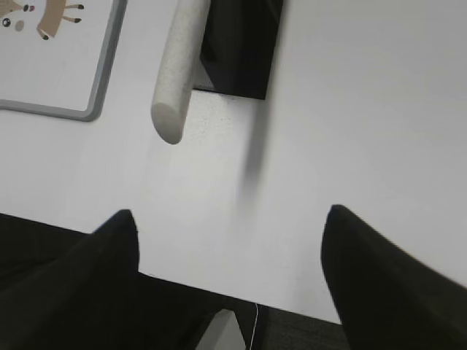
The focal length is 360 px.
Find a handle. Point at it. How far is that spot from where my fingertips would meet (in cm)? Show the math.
Where the fingertips would meet: pixel (231, 236), depth: about 12.1 cm
Handle: pixel (174, 85), depth: about 20.4 cm
Ahead = object depth - fingertip depth = 20.4 - 12.1 = 8.3 cm
Right of the fingertips: about -3.4 cm
Down from the fingertips: about -6.9 cm
Straight-line distance = sqrt(ahead^2 + right^2 + down^2) = sqrt(8.3^2 + (-3.4)^2 + (-6.9)^2) = 11.3 cm
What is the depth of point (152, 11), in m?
0.382
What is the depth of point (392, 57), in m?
0.341
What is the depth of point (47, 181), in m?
0.365
